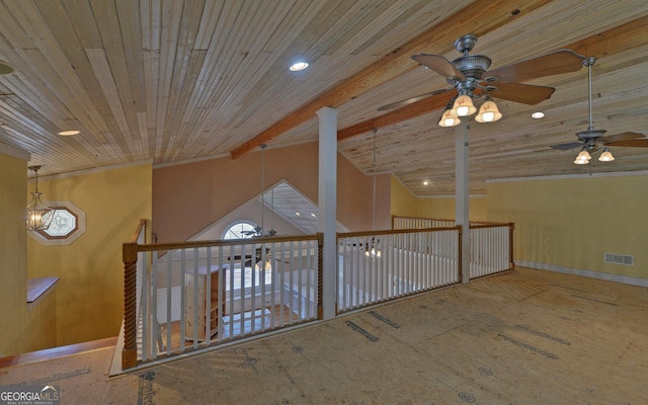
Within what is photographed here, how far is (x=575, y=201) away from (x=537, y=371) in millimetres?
4699

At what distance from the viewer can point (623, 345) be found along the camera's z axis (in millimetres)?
2666

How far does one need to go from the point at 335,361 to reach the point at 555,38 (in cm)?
339

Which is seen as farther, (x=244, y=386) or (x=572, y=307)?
(x=572, y=307)

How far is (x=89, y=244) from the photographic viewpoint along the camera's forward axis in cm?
504

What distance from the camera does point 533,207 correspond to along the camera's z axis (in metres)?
6.00

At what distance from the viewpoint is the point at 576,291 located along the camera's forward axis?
14.3ft

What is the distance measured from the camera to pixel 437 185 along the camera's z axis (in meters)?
7.82

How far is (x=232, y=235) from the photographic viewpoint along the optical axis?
966 centimetres

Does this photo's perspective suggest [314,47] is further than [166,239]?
No

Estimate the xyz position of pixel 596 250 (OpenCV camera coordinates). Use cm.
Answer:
(511, 90, 514)

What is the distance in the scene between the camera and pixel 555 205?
5668 mm

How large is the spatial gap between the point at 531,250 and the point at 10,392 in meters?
7.91

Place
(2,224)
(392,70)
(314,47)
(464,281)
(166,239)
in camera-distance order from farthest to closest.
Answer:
(166,239)
(464,281)
(2,224)
(392,70)
(314,47)

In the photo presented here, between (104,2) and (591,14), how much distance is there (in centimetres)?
309

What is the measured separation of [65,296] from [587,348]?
7.56 metres

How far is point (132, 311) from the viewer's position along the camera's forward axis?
7.28 feet

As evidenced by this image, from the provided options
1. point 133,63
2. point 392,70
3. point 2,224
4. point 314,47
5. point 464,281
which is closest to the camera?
point 133,63

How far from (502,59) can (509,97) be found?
0.95 m

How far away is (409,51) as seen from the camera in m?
2.20

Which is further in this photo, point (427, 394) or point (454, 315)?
point (454, 315)

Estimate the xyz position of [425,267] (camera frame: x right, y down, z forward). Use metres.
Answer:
(1.57, 1.01, 4.24)

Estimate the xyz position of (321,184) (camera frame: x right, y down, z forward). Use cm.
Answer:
(-3, -22, 335)
